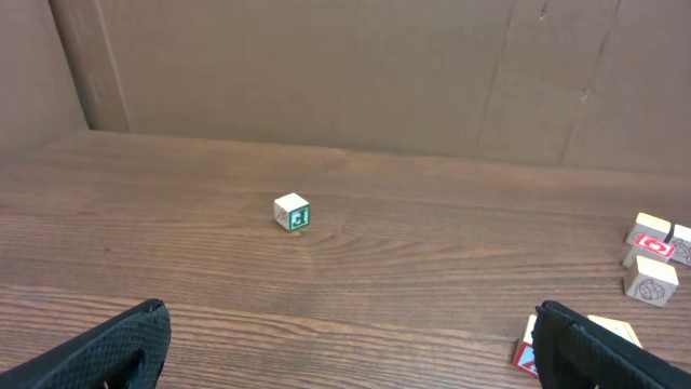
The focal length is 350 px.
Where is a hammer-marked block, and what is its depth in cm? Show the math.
Location: (651, 281)
Endpoints: (644, 300), (657, 261)
Size in pixels = √((657 - 644)² + (300 - 261)²) = 41 px
Physical size ≈ 3.9 cm
Distance from the camera = focal length · physical size / size in pixels = 350 · 3.9 / 41 = 33.3 cm
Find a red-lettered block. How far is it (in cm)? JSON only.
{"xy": [524, 363], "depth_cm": 26.8}
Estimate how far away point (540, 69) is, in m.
0.533
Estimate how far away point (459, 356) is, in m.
0.276
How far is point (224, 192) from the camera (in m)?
0.480
